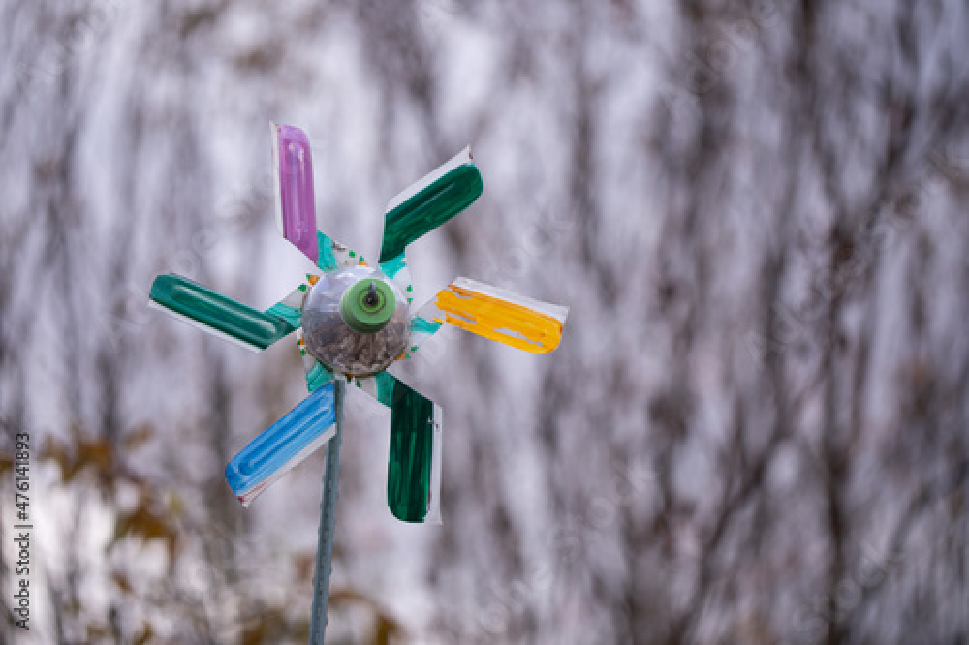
Question: I'd like the distance from the camera to the metal pole near 326,523. Reply in plain English.
Answer: The metal pole near 326,523 sits 30.8 inches from the camera.

Question: What's the depth of the pink blade near 295,188 in this frame? Reply in plain English.
Answer: The estimated depth of the pink blade near 295,188 from the camera is 32.6 inches.

Question: what is distance of the surface at 264,452 to the camera
Reply in plain English.
Answer: The camera is separated from the surface at 264,452 by 31.5 inches.

Question: Let me know the depth of the teal blade near 218,312. Reply in plain English.
Answer: The teal blade near 218,312 is at a depth of 31.9 inches.

Question: How far off is the blue blade near 283,446 from whoever took this picture? Reply in plain English.
Answer: The blue blade near 283,446 is at a depth of 31.4 inches.

Question: At what distance from the camera does the pinwheel near 361,326 appear? Reply in plain English.
Answer: From the lens, the pinwheel near 361,326 is about 30.7 inches away.

Question: How far into the scene is the pinwheel blade near 491,316, counting from the camera? Reply in plain English.
Answer: Looking through the camera, the pinwheel blade near 491,316 is about 33.0 inches away.

Question: Tell me the distance between the camera and the surface at 429,479. Reply in plain English.
Answer: The surface at 429,479 appears at a camera distance of 32.6 inches.

